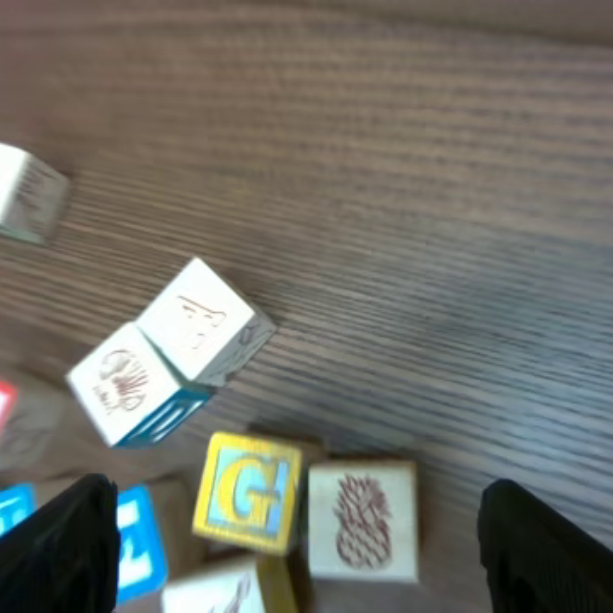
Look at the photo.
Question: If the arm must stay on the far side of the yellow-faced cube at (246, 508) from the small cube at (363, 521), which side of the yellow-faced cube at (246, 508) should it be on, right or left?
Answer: left

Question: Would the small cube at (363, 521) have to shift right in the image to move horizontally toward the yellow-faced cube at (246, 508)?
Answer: no

